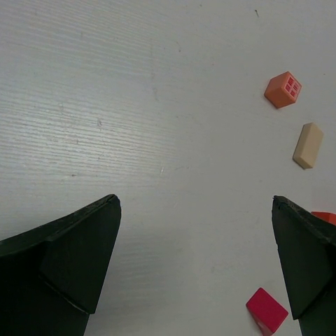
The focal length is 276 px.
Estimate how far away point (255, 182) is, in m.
0.341
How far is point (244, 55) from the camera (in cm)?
34.5
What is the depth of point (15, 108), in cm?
21.4
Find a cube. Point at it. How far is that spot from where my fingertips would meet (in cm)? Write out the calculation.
Where the fingertips would meet: at (194, 201), depth ~ 14.9 cm
Cube: at (283, 88), depth ~ 33.7 cm
Forward = object depth - fingertip depth = 33.7 - 14.9 = 18.8 cm
Right of the fingertips ~ 10.3 cm
Down from the fingertips ~ -11.8 cm
Total distance = sqrt(forward**2 + right**2 + down**2) = sqrt(18.8**2 + 10.3**2 + (-11.8)**2) = 24.5 cm
